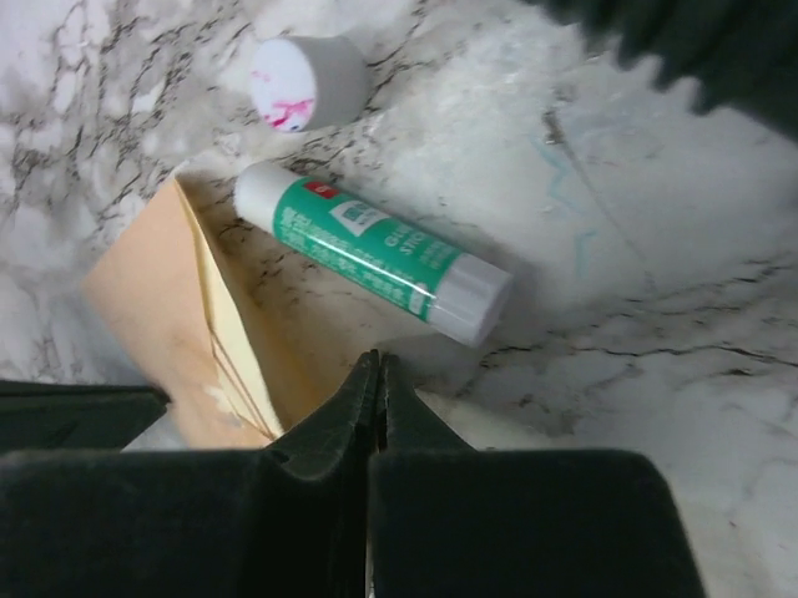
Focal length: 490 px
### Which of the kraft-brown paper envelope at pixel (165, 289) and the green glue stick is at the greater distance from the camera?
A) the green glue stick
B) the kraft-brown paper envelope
B

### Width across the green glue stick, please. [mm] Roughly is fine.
18 mm

